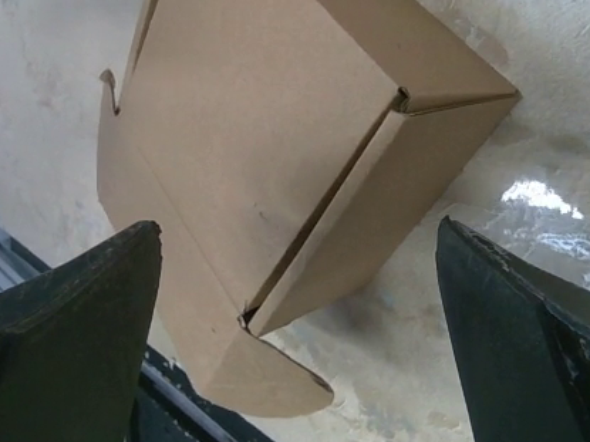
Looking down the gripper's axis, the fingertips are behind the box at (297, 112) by 2.9cm.
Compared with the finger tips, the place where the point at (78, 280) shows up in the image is lower.
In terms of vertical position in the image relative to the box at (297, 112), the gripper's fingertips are further down.
